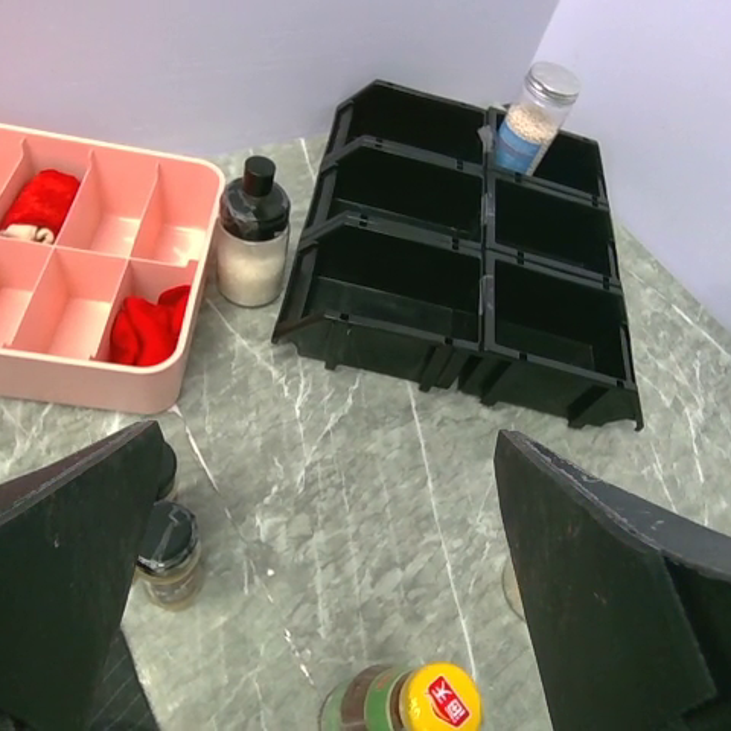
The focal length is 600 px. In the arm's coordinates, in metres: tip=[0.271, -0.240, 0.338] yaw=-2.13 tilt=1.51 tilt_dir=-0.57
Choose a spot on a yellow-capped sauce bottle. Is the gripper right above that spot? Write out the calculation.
Yellow-capped sauce bottle: pixel (436, 696)
Spot straight below the gripper: (245, 666)
Gap right in the picture ≈ 0.070 m
Gap up in the picture ≈ -0.039 m
Picture right, in the arm's axes = (cos(yaw), sin(yaw)) = (cos(-2.13), sin(-2.13)) = (-0.531, -0.848)
Picture up, in the arm's axes = (-sin(yaw), cos(yaw)) = (0.848, -0.531)
Move = gap right × picture right + gap up × picture up = 0.070 × (-0.531, -0.848) + (-0.039) × (0.848, -0.531) = (-0.070, -0.039) m
Target = tip + move = (0.271, -0.240) + (-0.070, -0.039) = (0.201, -0.279) m
Distance to move = √((-0.070)² + (-0.039)²) = 0.080 m
Lined up (within 0.02 m)? 0.080 ≥ 0.02, so no
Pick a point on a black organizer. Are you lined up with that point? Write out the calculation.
Black organizer: pixel (446, 270)
Spot straight below the gripper: (245, 666)
Gap right in the picture ≈ 0.147 m
Gap up in the picture ≈ 0.342 m
Picture right, in the arm's axes = (cos(yaw), sin(yaw)) = (cos(-2.13), sin(-2.13)) = (-0.531, -0.848)
Picture up, in the arm's axes = (-sin(yaw), cos(yaw)) = (0.848, -0.531)
Move = gap right × picture right + gap up × picture up = 0.147 × (-0.531, -0.848) + 0.342 × (0.848, -0.531) = (0.212, -0.306) m
Target = tip + move = (0.271, -0.240) + (0.212, -0.306) = (0.483, -0.546) m
Distance to move = √(0.212² + (-0.306)²) = 0.372 m
Lined up (within 0.02 m)? 0.372 ≥ 0.02, so no
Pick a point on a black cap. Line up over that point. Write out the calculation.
Black cap: pixel (259, 168)
Spot straight below the gripper: (245, 666)
Gap right in the picture ≈ -0.038 m, ignoring height (the point only appears right of the landing spot because of the viewpoint)
Gap up in the picture ≈ 0.331 m
Picture right, in the arm's axes = (cos(yaw), sin(yaw)) = (cos(-2.13), sin(-2.13)) = (-0.531, -0.848)
Picture up, in the arm's axes = (-sin(yaw), cos(yaw)) = (0.848, -0.531)
Move = gap right × picture right + gap up × picture up = -0.038 × (-0.531, -0.848) + 0.331 × (0.848, -0.531) = (0.301, -0.144) m
Target = tip + move = (0.271, -0.240) + (0.301, -0.144) = (0.572, -0.384) m
Distance to move = √(0.301² + (-0.144)²) = 0.334 m
Lined up before moving (within 0.02 m)? 0.334 ≥ 0.02, so no
